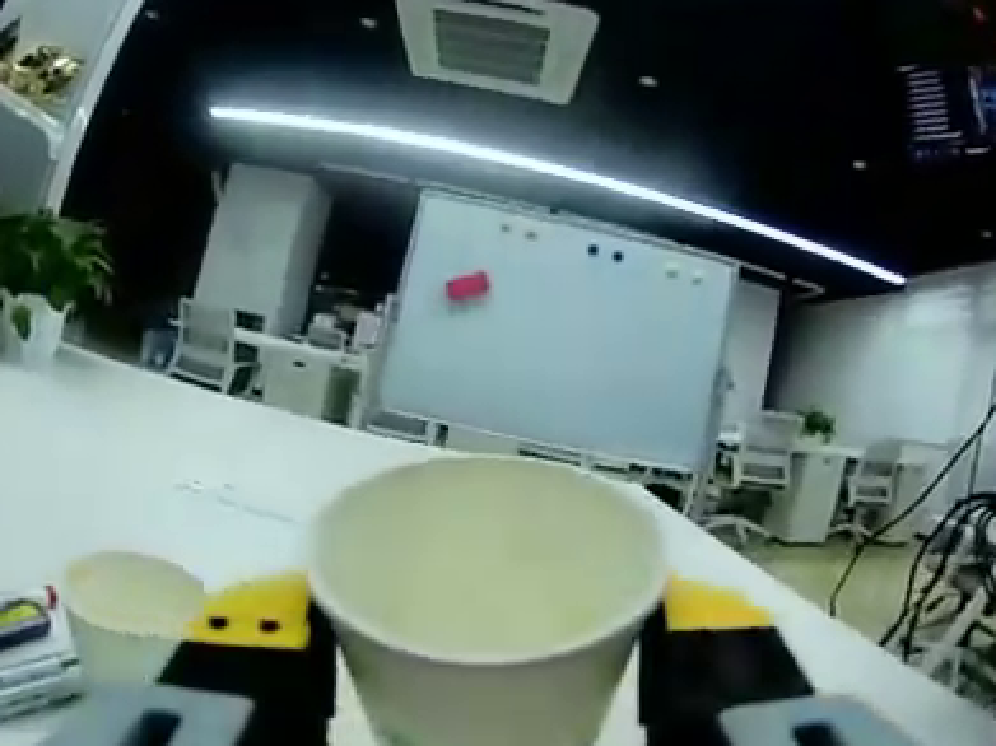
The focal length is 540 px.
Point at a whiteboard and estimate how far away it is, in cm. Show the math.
Location: (589, 347)
Endpoints: (397, 297), (719, 364)
Size in the image = sqrt((719 - 397)**2 + (364 - 297)**2) = 329 px
Physical size ~ 86.8 cm
Distance = focal length * physical size / size in the image = 540 * 86.8 / 329 = 142.5 cm
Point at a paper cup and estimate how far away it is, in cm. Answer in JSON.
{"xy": [487, 586], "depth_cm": 12.7}
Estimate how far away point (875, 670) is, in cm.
31.2
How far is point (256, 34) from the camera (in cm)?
282.0
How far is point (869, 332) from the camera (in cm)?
436.4
